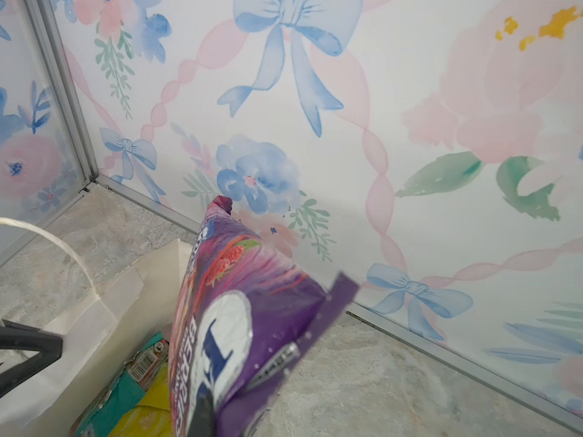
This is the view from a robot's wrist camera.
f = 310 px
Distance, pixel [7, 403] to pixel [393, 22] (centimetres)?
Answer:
~45.1 centimetres
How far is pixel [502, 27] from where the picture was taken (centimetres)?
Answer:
~33.3 centimetres
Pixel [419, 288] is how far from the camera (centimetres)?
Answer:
~53.9 centimetres
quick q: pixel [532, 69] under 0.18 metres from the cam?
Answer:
no
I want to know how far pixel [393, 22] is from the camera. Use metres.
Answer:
~0.349 metres
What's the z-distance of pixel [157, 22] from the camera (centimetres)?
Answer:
~40.6 centimetres
